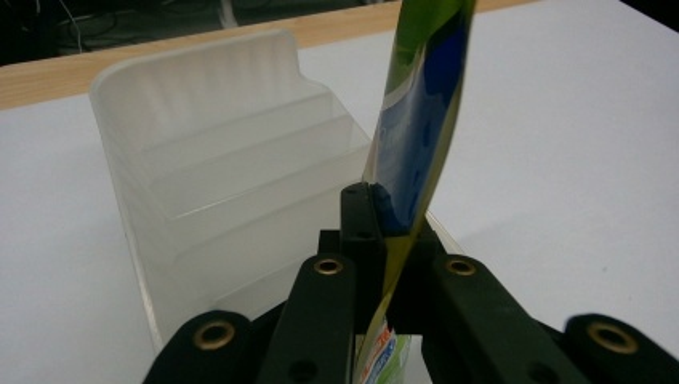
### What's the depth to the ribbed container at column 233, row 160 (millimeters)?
219 millimeters or so.

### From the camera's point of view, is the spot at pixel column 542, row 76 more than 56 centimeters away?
No.

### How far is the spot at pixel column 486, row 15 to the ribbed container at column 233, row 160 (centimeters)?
roughly 40.9 centimeters

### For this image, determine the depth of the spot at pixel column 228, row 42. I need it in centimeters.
Depth: 21.4 centimeters.

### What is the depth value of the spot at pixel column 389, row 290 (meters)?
Close to 0.079 meters.

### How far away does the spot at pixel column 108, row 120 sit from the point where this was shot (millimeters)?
That's 177 millimeters.

